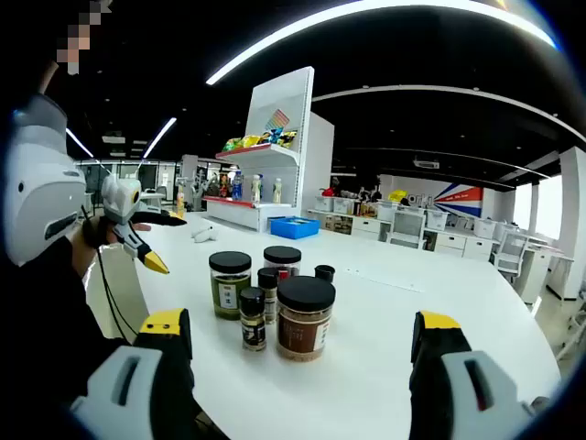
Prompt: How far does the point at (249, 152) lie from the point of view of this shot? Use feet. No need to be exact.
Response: 4 feet.

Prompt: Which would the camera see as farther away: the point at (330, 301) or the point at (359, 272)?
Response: The point at (359, 272).

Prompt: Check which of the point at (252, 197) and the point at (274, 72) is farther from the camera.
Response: The point at (274, 72).

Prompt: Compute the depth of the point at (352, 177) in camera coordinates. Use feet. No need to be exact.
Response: 22 feet.

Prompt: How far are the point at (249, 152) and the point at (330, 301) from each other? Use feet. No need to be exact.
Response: 4 feet.

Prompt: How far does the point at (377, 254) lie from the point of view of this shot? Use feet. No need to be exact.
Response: 3 feet.

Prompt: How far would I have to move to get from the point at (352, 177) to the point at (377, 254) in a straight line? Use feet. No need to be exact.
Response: 20 feet.

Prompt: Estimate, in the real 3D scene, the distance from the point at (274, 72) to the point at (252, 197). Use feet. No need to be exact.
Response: 8 feet.

